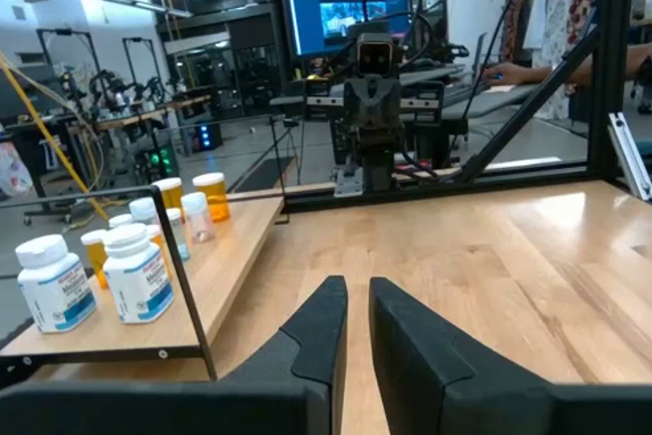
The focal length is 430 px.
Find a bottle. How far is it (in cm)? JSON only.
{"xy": [57, 294], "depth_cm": 38.2}
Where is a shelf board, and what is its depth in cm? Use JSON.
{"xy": [222, 259], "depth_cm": 50.6}
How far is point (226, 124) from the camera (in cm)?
487.3
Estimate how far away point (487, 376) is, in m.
0.059
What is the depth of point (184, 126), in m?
4.558
